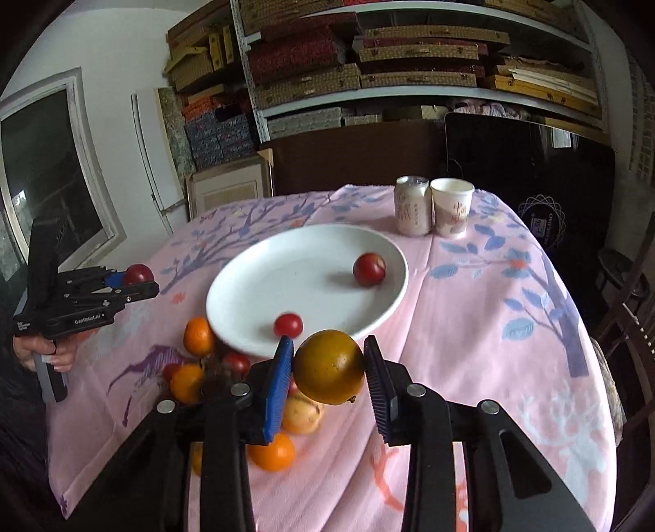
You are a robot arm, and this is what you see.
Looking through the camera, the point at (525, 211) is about 86 cm away.
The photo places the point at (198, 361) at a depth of 27 cm.
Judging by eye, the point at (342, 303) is 30 cm from the camera.
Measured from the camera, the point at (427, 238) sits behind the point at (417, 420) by 33 cm.
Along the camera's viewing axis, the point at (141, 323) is 34 cm out.
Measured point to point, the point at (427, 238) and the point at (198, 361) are 38 cm apart.
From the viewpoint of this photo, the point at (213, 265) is 44 cm away.
